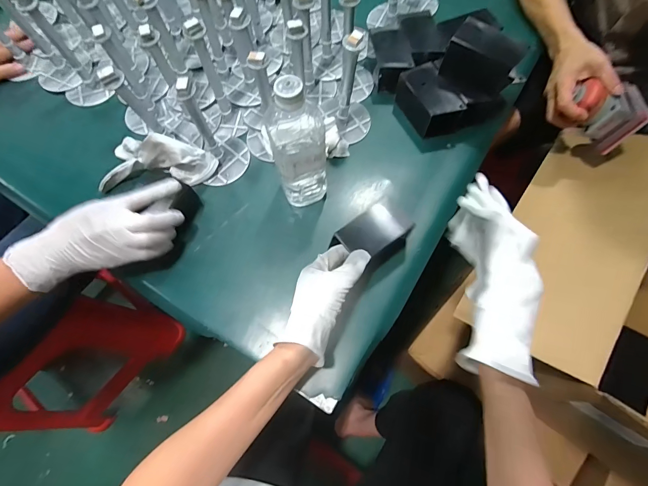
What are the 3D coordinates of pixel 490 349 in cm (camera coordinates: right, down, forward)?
(14.9, 9.6, 29.8)

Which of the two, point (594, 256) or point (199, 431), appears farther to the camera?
point (594, 256)

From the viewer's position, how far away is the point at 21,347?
64.5 cm

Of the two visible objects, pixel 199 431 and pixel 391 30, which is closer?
pixel 199 431

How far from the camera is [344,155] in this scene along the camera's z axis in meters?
0.53

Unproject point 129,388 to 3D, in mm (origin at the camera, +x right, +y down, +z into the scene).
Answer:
(-639, 479, 1086)

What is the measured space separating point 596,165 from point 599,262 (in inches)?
8.00

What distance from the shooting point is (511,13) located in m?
0.64

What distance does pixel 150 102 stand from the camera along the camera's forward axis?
0.57 metres

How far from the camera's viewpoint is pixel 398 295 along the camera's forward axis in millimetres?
457

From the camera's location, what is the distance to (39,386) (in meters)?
1.03

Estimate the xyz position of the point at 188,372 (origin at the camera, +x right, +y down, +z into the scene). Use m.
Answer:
(-0.445, 0.425, 1.084)

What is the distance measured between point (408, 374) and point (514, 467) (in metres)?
0.72

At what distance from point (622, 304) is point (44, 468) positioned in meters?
1.55

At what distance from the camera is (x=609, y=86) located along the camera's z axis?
20.31 inches

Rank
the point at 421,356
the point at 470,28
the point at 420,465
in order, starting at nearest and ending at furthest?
the point at 470,28, the point at 420,465, the point at 421,356

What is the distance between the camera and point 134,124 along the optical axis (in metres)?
0.57

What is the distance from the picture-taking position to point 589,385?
0.44 metres

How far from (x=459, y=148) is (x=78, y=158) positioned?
0.64 metres

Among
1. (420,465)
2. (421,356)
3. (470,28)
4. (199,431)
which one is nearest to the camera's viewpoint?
(199,431)

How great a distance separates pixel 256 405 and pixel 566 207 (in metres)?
0.60

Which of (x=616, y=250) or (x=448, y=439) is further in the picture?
(x=448, y=439)

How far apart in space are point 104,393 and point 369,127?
40.28 inches
